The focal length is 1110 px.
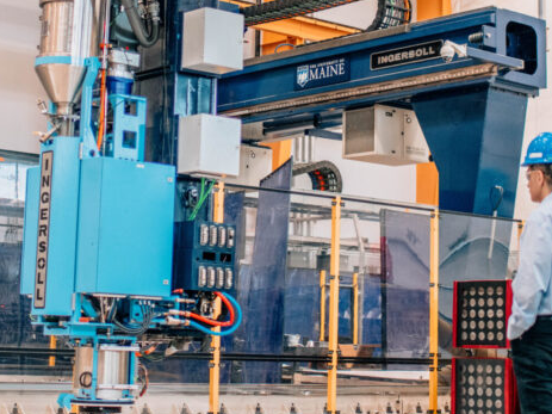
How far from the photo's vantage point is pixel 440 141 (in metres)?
9.48

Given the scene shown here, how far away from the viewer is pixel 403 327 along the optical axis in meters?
10.2

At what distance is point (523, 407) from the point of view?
432 cm

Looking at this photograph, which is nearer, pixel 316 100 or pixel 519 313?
pixel 519 313

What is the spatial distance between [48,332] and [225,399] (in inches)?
115

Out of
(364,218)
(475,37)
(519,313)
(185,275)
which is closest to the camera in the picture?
(519,313)

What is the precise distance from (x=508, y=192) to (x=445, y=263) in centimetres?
102

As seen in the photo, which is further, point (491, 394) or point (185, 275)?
point (491, 394)

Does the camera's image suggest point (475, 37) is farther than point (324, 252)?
No

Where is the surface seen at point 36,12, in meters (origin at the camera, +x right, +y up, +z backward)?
(-3.43, 2.78, -15.77)

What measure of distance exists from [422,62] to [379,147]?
3.22 feet

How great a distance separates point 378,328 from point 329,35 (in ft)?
30.5

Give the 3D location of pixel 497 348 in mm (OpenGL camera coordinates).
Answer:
(1942, -1246, -9849)

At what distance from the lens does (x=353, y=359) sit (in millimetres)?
9815

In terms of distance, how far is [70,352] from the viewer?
878 centimetres

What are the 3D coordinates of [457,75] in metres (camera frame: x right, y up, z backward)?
(1.45, 1.05, -9.02)

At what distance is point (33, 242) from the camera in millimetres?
6578

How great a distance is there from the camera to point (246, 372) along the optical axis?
9.44 metres

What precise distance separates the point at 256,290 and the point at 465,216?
1973mm

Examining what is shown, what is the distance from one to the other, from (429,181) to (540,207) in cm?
1517

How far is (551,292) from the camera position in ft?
13.9

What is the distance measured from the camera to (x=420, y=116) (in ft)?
31.6

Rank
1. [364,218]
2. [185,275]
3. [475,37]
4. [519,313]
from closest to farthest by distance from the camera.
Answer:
[519,313], [185,275], [475,37], [364,218]
